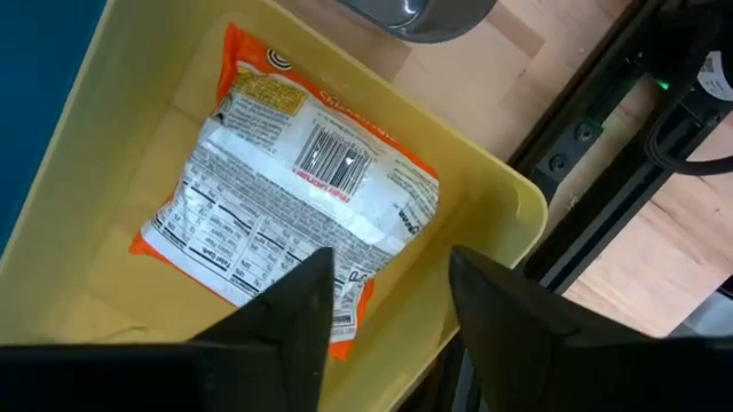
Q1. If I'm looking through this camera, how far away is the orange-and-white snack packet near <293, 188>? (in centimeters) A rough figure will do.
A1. 18

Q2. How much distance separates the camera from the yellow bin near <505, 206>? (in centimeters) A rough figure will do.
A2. 19

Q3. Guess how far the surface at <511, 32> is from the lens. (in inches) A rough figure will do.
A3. 8

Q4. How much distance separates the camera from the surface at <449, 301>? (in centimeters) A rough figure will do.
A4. 20

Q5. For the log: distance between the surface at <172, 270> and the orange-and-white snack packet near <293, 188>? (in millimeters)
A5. 110

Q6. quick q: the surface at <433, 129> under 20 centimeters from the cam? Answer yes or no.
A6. yes

